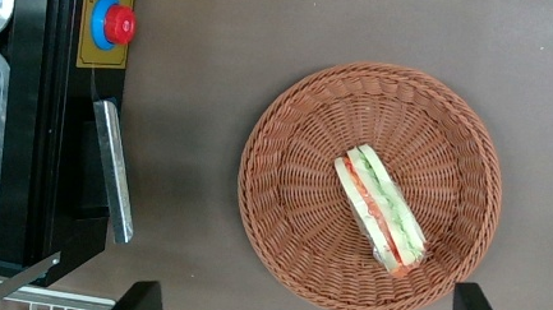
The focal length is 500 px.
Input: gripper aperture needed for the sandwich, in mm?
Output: 55 mm
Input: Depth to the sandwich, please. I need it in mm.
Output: 512 mm
